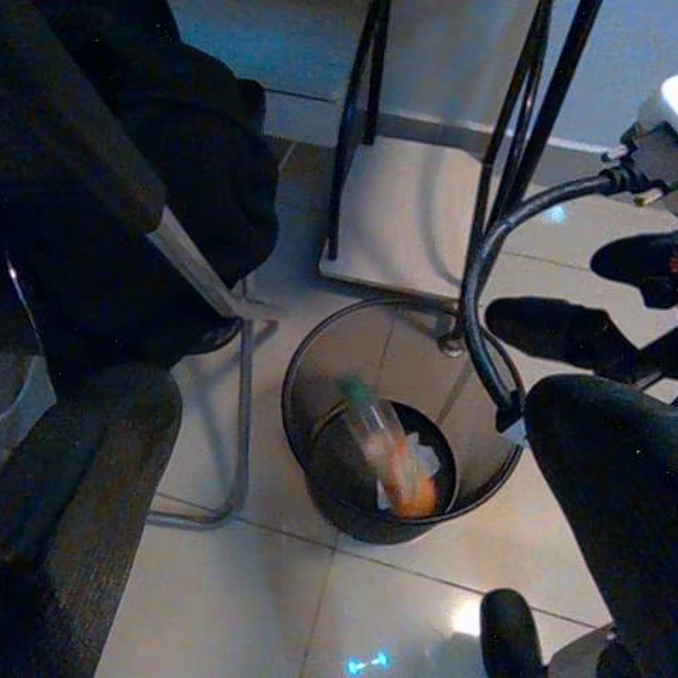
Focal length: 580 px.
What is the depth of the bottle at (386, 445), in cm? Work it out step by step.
Actual size ≈ 5.6 cm
Edge pixels: (365, 457), (404, 437)
Size in the image = √((404 - 365)² + (457 - 437)²) = 44 px
Distance = focal length · actual size / size in the image = 580 · 5.6 / 44 = 73.8 cm
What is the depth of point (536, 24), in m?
0.660
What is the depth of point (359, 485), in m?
0.743
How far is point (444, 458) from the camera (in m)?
0.737
